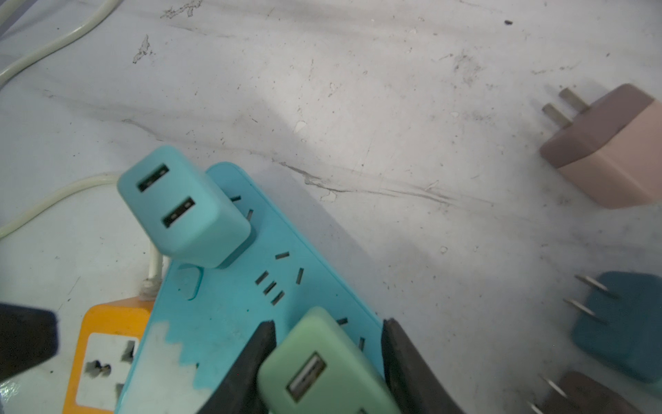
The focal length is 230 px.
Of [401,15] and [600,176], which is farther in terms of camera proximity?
[401,15]

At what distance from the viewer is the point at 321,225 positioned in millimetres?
154

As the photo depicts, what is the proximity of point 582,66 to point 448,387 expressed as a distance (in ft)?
0.656

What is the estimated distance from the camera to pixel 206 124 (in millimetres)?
187

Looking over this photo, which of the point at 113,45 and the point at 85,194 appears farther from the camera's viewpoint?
the point at 113,45

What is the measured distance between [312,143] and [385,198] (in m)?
0.063

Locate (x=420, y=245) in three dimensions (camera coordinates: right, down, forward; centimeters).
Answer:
(5.7, 2.6, 14.2)

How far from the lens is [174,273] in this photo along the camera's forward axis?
0.120m

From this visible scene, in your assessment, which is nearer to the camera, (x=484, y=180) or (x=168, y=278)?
(x=168, y=278)

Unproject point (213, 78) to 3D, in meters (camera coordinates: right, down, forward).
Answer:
(-0.095, -0.095, 0.195)

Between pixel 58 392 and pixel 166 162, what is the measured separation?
200 mm

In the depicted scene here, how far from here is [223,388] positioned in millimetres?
60

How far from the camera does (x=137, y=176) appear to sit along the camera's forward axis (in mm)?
90

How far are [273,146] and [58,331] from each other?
20.4 cm

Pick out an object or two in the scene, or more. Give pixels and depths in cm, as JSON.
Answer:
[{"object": "light-blue plug", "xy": [183, 207], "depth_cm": 8.5}, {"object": "green plug", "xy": [322, 362], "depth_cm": 6.7}, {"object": "yellow power strip", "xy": [107, 323], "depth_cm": 13.3}, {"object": "socket", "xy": [233, 304], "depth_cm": 11.4}]

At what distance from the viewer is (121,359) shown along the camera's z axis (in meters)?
0.127

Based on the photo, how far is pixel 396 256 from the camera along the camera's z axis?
0.468ft

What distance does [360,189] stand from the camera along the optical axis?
0.509 ft
